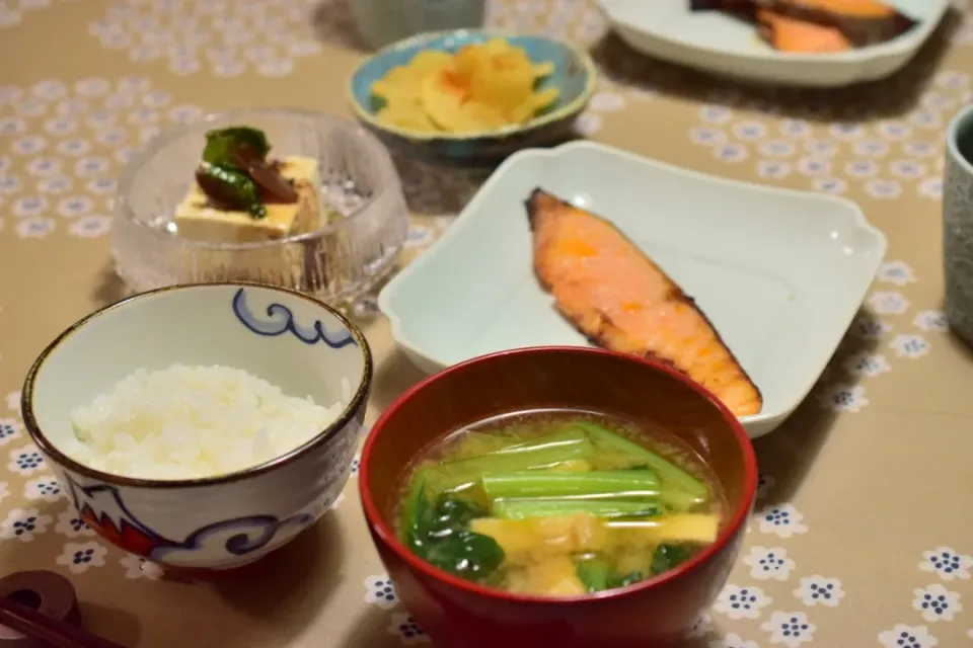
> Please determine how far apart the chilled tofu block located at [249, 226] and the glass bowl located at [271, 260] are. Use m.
Best guess: 0.02 metres.
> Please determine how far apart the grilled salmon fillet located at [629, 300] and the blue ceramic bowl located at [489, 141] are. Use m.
Best guess: 0.13 metres.
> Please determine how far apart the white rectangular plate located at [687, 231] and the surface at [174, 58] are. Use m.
Best guess: 0.36 metres.
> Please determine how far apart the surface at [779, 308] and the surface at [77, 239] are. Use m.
Best guess: 0.31 metres.
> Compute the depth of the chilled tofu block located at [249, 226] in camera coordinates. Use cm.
61 centimetres, roughly.
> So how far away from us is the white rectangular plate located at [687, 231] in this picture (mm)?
It's about 648 millimetres away.
